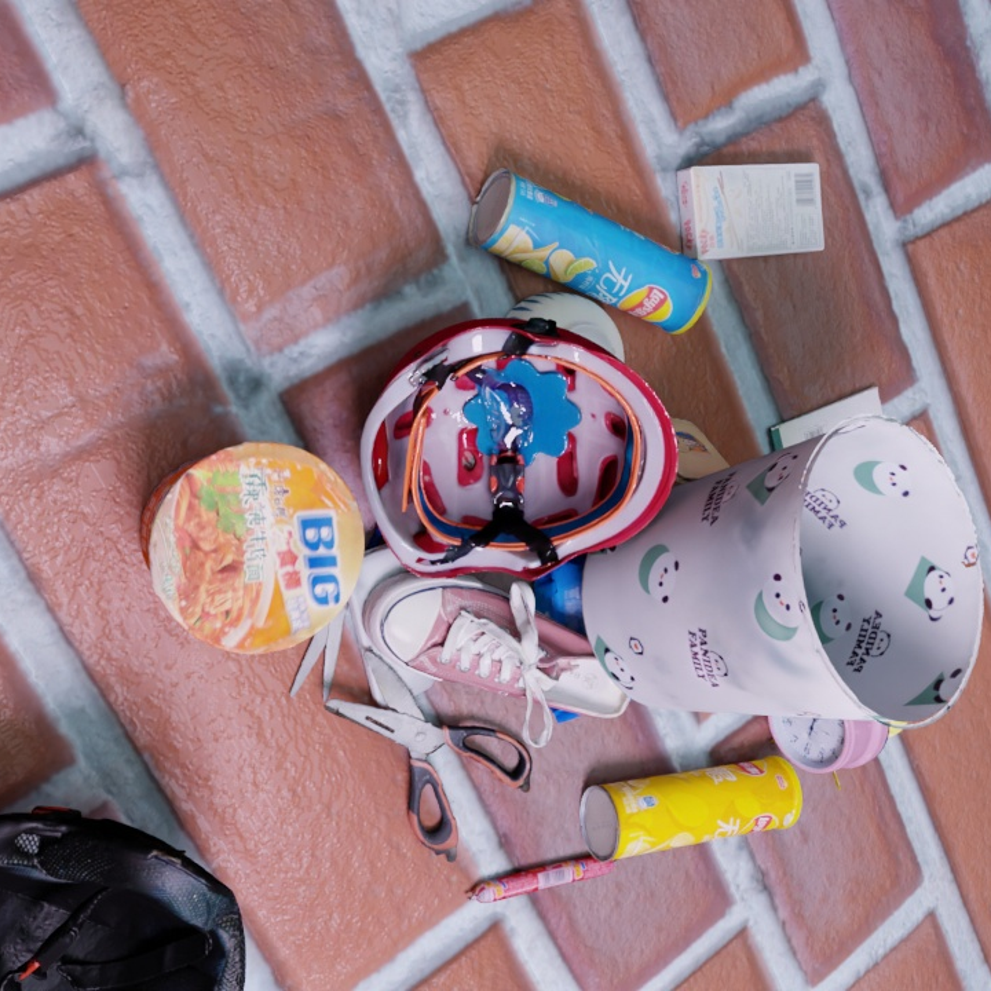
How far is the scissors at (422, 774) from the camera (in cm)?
106.8
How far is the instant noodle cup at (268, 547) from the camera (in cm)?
92.7
